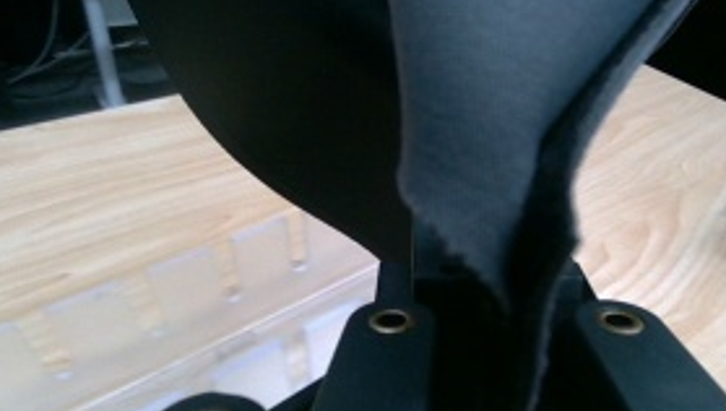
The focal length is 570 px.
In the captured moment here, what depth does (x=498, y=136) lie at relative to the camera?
0.231 ft

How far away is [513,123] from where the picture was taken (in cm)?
7.0

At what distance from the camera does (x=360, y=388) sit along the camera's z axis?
6.4 centimetres

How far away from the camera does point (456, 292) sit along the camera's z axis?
8.5 cm

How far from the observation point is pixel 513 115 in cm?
6.9

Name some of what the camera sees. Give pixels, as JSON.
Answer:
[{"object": "folded grey cloth", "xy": [490, 84]}, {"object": "clear rack", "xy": [126, 329]}]
